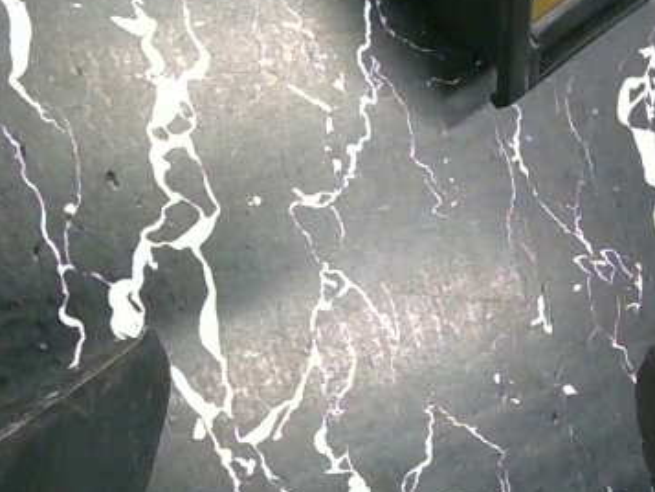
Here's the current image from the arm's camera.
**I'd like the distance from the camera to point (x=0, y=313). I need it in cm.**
Roughly 27 cm.

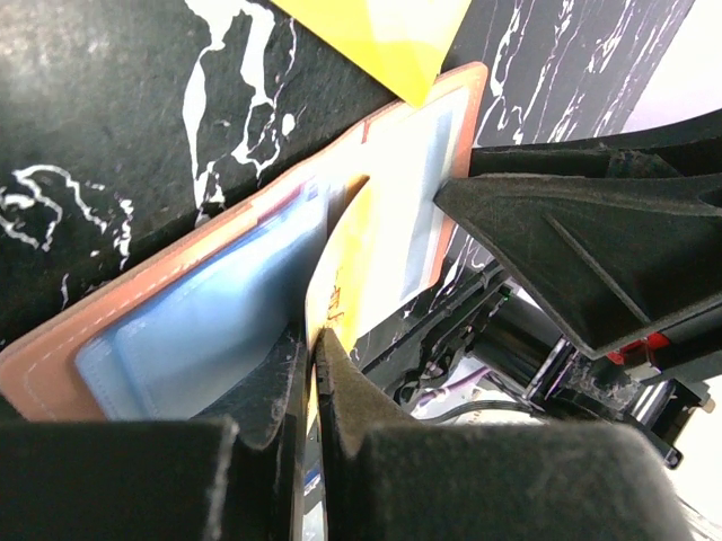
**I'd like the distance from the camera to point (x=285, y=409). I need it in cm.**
Roughly 8 cm.

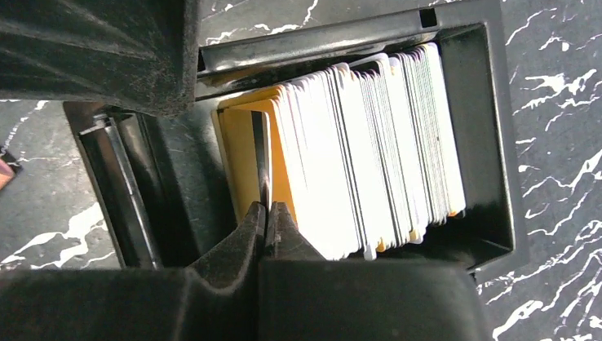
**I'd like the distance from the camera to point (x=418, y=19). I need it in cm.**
Roughly 13 cm.

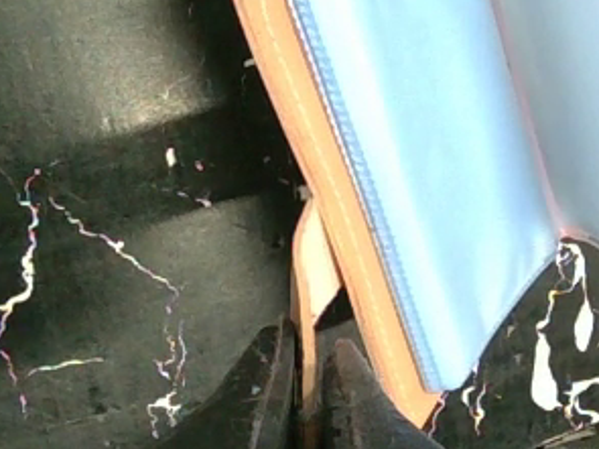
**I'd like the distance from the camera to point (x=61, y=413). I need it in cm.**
Roughly 20 cm.

